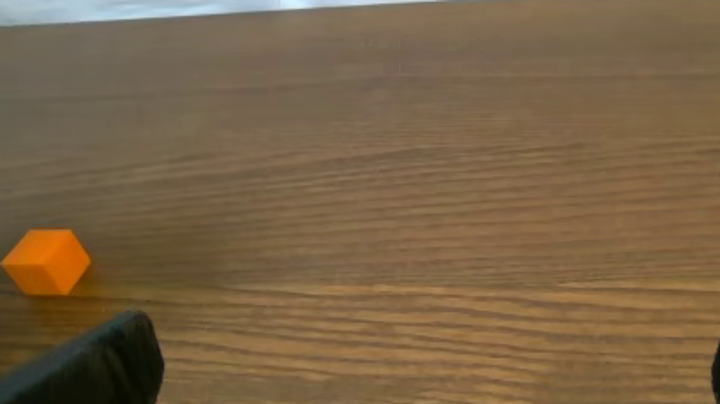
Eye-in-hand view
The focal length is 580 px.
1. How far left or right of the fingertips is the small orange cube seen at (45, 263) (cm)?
I'd say 21.2 centimeters left.
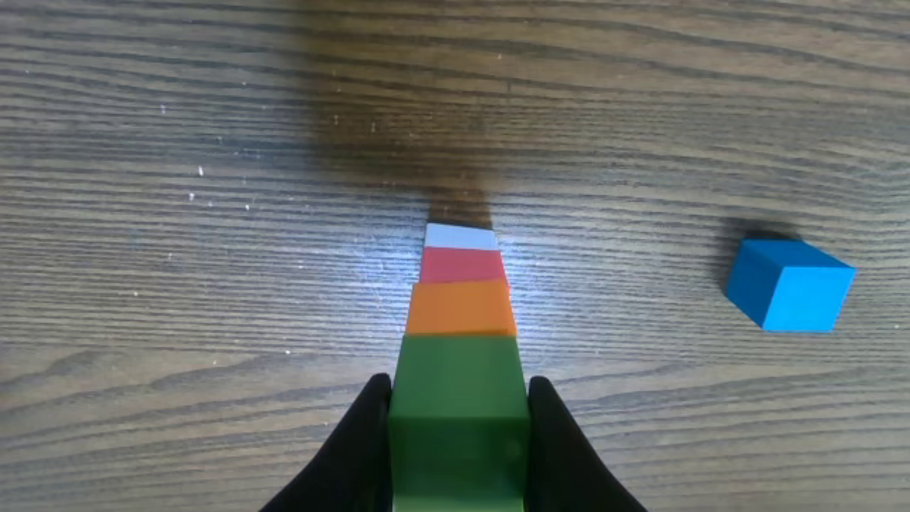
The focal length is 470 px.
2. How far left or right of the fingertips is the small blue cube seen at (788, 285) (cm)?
I'd say 11.5 centimeters right.
